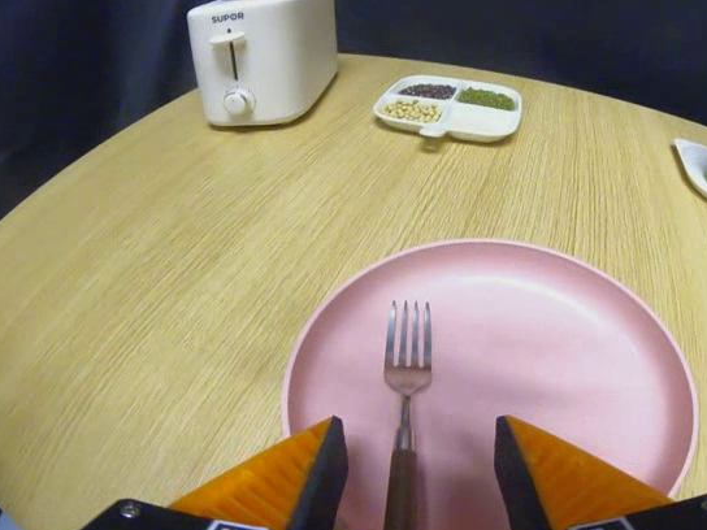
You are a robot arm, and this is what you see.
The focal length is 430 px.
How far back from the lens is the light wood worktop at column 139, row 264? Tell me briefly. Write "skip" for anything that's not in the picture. Estimated at 27.9 centimetres.
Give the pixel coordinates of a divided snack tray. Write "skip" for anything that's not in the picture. column 449, row 108
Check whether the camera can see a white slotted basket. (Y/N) N
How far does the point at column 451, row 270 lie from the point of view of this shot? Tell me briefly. It's roughly 24.1 centimetres from the lens.
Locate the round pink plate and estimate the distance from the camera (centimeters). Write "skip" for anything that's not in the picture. column 567, row 342, 20.5 centimetres
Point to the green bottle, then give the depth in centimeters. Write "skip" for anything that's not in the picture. skip
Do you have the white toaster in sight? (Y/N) Y
